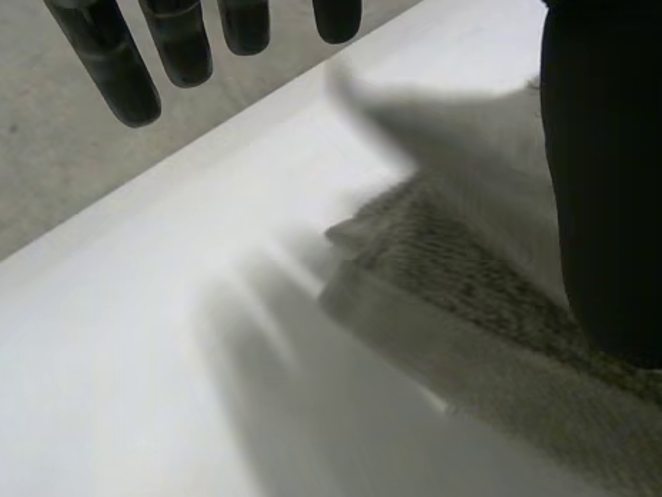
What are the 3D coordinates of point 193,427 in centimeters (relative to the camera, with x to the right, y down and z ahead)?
(-5.6, 7.3, 23.2)

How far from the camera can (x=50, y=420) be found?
0.916 ft

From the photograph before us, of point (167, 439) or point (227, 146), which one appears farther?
point (227, 146)

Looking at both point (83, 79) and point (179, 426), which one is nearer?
point (179, 426)

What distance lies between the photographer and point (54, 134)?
56.1 centimetres

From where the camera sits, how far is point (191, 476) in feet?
0.70

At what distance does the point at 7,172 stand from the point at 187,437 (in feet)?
1.45

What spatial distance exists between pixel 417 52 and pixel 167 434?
37.6 centimetres

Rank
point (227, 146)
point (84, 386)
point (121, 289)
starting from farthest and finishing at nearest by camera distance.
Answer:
point (227, 146) > point (121, 289) > point (84, 386)

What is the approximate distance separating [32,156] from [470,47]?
0.43 meters

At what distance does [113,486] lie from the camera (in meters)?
0.23

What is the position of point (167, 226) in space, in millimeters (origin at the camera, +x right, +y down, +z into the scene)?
(-120, -16, 419)

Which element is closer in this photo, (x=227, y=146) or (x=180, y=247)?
(x=180, y=247)

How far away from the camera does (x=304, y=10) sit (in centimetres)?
61.9

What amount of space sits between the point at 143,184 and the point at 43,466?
34.0 centimetres

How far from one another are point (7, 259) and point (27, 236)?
29 millimetres

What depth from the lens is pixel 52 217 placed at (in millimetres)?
581

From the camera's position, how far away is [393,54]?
0.51 meters

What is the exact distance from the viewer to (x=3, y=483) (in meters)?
0.26

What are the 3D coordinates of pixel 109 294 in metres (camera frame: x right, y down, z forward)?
(-0.142, 0.030, 0.366)

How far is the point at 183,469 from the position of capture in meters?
0.22

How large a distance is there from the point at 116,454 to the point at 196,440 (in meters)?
0.04

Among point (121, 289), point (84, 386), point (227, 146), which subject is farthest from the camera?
point (227, 146)
